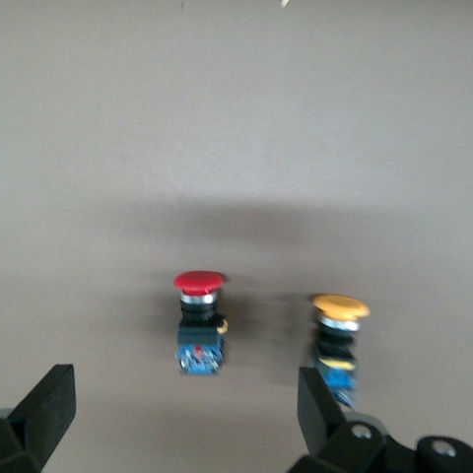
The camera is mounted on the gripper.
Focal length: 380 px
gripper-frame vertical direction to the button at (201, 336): down
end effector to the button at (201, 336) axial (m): 0.132
